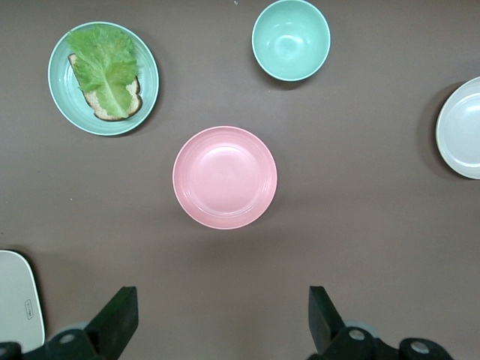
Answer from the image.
Prompt: Figure out whether the pink plate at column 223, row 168 lies left or right of the hand.
(a) left (b) right
Response: a

Prompt: Determine the axial distance between the fingertips and the pink plate.
(a) 85.1 centimeters (b) 41.5 centimeters (c) 174.6 centimeters
Response: b

Prompt: Figure out if the end effector must move up or down in its own image frame to point at the pink plate.
(a) down (b) up
Response: b

